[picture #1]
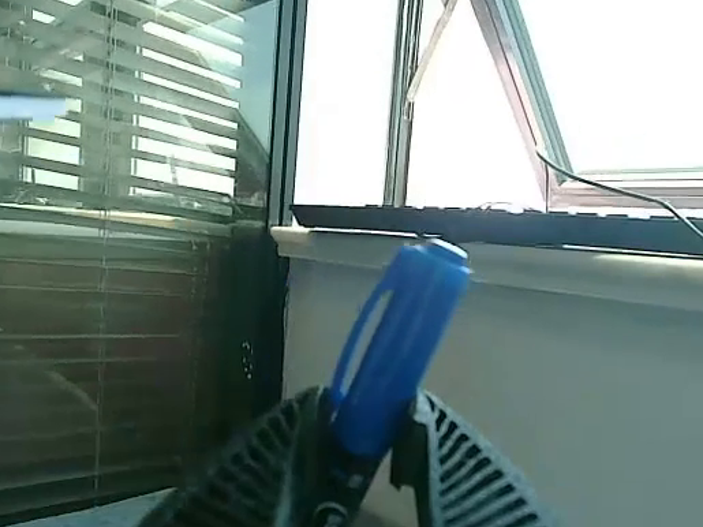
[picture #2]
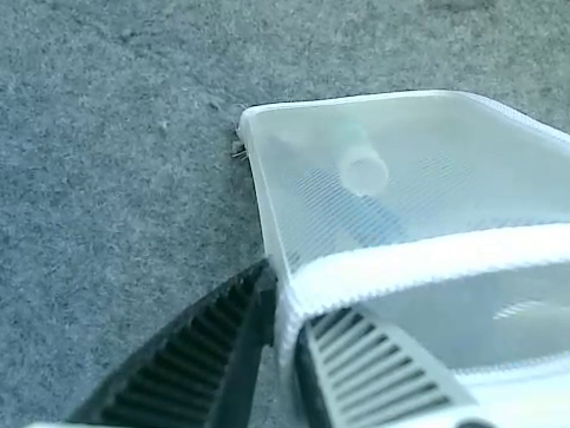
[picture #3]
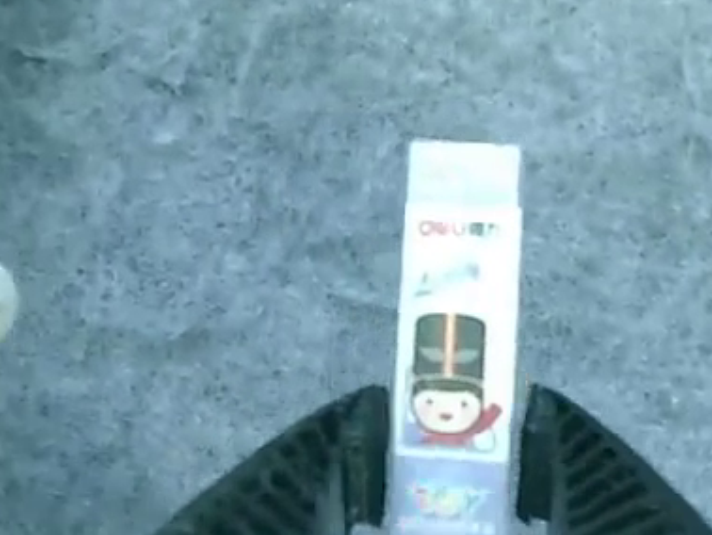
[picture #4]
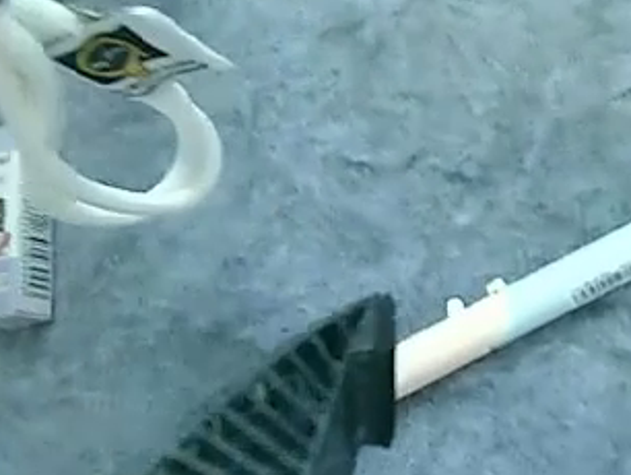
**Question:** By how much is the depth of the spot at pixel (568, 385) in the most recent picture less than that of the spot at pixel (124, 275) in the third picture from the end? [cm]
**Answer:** 6.9 cm

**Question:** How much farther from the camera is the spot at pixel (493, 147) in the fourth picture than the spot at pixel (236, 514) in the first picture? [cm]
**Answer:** 14.4 cm

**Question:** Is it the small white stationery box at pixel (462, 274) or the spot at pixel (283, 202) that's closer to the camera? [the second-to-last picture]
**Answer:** the small white stationery box at pixel (462, 274)

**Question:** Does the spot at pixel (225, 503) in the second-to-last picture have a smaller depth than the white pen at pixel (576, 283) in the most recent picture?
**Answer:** yes

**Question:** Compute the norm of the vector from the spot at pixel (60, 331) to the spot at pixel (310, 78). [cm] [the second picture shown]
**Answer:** 18.8 cm

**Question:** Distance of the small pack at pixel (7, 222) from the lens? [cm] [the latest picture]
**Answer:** 28.5 cm

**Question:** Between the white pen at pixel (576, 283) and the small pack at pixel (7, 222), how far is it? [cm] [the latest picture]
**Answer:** 16.5 cm

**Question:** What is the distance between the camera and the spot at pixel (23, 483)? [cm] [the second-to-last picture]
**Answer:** 19.9 cm

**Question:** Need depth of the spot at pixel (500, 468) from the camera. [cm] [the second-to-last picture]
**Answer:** 11.9 cm

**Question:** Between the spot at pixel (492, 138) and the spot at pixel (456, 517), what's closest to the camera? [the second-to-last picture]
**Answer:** the spot at pixel (456, 517)

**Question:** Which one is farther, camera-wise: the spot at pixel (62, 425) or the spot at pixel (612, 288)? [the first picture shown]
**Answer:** the spot at pixel (62, 425)

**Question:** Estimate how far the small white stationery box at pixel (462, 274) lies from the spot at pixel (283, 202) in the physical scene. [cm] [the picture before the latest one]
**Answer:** 7.0 cm

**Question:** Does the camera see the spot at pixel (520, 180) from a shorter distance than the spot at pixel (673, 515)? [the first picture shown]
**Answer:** no

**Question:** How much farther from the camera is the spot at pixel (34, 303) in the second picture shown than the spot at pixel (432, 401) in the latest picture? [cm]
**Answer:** 5.4 cm

